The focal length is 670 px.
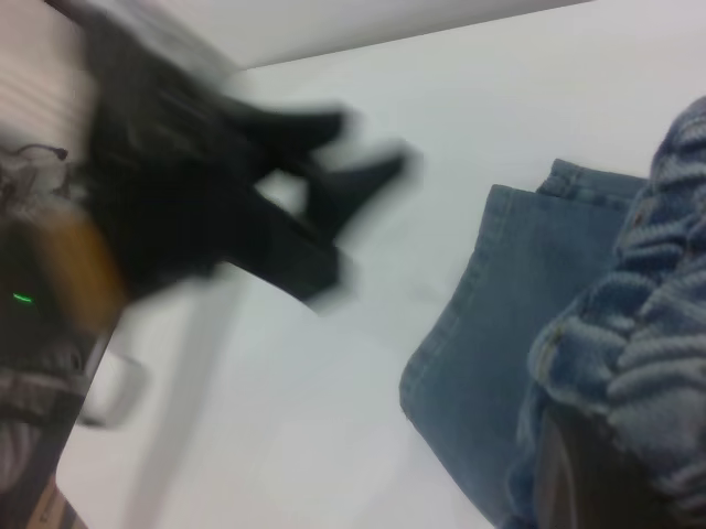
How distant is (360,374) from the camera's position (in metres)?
0.507

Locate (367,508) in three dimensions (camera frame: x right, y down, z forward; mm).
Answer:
(14, 162, 457)

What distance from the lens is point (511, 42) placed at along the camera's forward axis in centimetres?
52.2

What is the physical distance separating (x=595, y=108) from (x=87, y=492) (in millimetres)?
639

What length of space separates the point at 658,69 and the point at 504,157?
110 mm

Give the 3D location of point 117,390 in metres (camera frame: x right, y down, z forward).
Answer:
(-0.263, 0.139, 0.775)

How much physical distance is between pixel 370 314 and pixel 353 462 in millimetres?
112

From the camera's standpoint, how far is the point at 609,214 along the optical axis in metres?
0.398

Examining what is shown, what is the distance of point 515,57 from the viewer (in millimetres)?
512

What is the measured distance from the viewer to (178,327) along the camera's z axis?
2.387 ft

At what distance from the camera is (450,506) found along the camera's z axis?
1.348 ft

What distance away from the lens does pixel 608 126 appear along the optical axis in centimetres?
42.9

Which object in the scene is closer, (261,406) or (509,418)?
(509,418)

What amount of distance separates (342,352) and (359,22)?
38.2cm

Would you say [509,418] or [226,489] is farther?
[226,489]

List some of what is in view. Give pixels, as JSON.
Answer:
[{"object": "ruched waistband", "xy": [663, 298]}]

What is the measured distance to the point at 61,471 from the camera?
80.3cm
